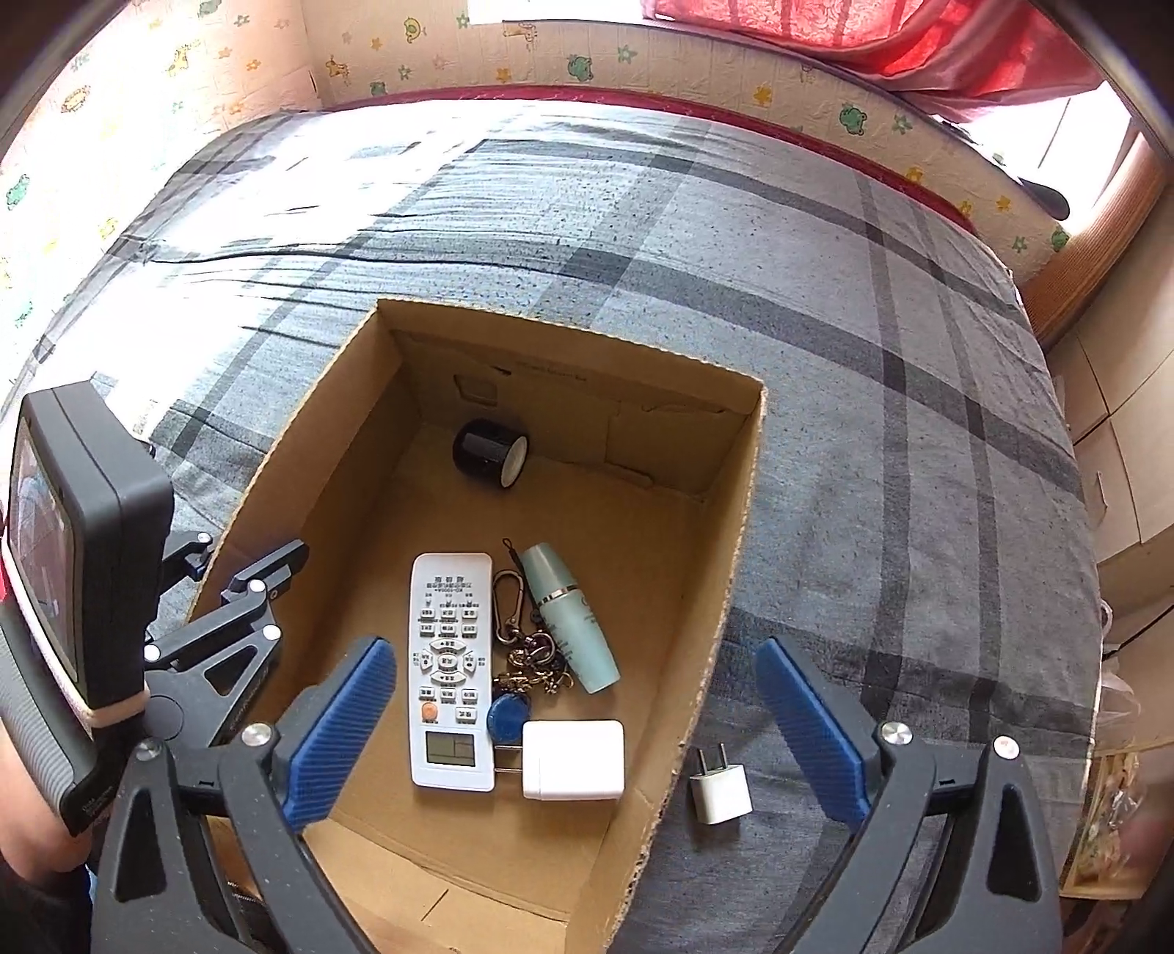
I need to know which of the bed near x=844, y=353 and the blocky white charger is farther from the camera. -> the bed
Looking at this picture, how long is the smooth pale-green bottle? -> 8.7 centimetres
Camera distance of the cardboard box? -> 17.1 centimetres
Which lies at a shorter distance from the camera: the smaller white plug adapter or the glossy black cylinder? -> the smaller white plug adapter
how far is the white plastic remote control near x=452, y=668 from the glossy black cylinder near x=489, y=452 in real life -> 12.7 centimetres
Grasp planning: width of the smooth pale-green bottle? -> 2.7 centimetres
